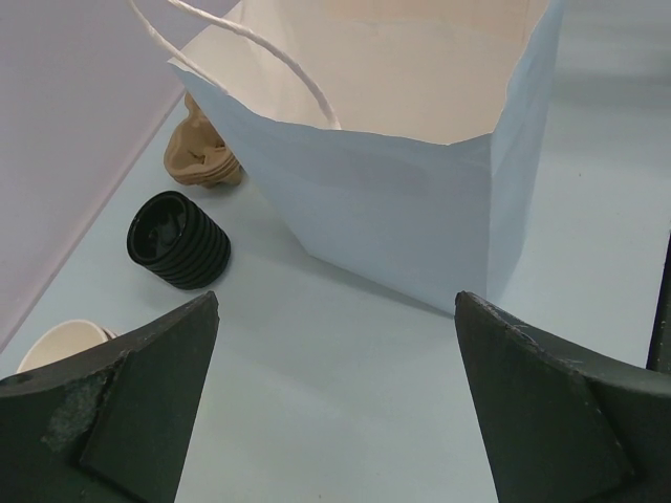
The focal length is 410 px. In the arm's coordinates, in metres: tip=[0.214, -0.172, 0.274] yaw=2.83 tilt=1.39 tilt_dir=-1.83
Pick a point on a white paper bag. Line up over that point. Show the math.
White paper bag: at (398, 210)
Spot straight below the gripper: (423, 407)
Offset right in the image ≈ 0.017 m, ignoring height (the point only appears left of the landing spot because of the viewpoint)
Offset up in the image ≈ 0.084 m
Image right, in the arm's axes = (cos(yaw), sin(yaw)) = (cos(2.83), sin(2.83)) = (-0.952, 0.307)
Image up, in the arm's axes = (-sin(yaw), cos(yaw)) = (-0.307, -0.952)
Move = offset right · image right + offset up · image up = 0.017 · (-0.952, 0.307) + 0.084 · (-0.307, -0.952) = (-0.042, -0.075) m
New position = tip + move = (0.214, -0.172) + (-0.042, -0.075) = (0.172, -0.247) m
Distance to move = √((-0.042)² + (-0.075)²) = 0.086 m
Lined up before the move (within 0.02 m)? 0.086 ≥ 0.02, so no
